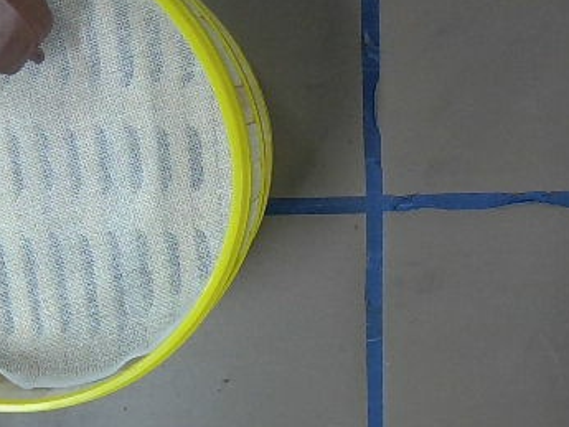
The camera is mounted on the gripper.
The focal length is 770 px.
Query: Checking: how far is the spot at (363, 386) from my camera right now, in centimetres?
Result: 46.3cm
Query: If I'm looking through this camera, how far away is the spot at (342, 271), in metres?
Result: 0.453m
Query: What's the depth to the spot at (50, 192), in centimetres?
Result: 36.7cm
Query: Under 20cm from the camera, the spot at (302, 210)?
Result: No
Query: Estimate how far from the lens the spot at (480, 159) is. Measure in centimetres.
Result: 43.7cm
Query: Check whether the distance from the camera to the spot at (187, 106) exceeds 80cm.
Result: No
